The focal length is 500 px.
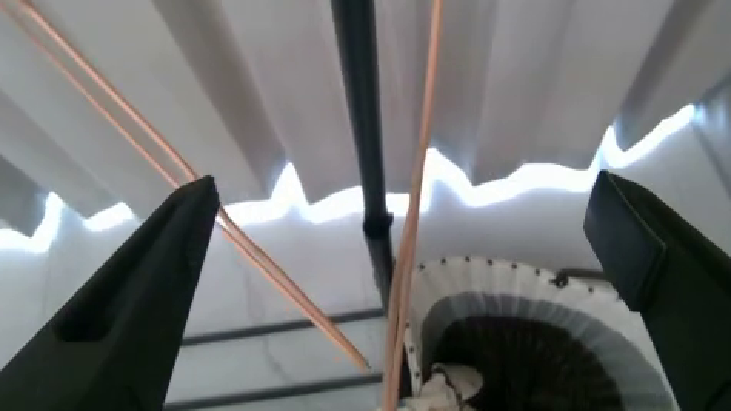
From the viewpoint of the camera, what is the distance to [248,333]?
1.17 metres

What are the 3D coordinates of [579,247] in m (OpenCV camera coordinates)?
(0.517, 0.099, 1.206)

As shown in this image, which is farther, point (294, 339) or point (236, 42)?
point (294, 339)

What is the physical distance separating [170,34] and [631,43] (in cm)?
79.5

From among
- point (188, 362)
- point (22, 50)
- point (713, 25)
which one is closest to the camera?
point (22, 50)

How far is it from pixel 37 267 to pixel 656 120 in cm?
155.4

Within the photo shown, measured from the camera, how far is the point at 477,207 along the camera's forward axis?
124.9 cm

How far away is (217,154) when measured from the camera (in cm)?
105.7

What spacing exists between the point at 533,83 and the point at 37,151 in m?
1.02

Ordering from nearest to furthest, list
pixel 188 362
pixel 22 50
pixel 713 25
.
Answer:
pixel 22 50
pixel 713 25
pixel 188 362

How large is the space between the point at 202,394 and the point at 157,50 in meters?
0.75

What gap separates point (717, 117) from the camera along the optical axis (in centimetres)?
125.1

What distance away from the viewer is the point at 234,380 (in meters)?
1.14

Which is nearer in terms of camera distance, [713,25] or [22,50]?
[22,50]

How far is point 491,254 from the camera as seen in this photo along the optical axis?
1.21 m

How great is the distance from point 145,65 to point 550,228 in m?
0.96

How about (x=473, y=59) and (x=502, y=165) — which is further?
(x=502, y=165)

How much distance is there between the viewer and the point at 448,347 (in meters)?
1.05

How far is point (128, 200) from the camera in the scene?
1.18m

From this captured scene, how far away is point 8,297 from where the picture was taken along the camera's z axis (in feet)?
3.99

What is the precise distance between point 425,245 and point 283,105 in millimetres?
503

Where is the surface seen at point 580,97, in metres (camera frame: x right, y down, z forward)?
(0.443, -0.222, 1.021)

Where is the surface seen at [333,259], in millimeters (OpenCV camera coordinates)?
(-79, 131, 1231)
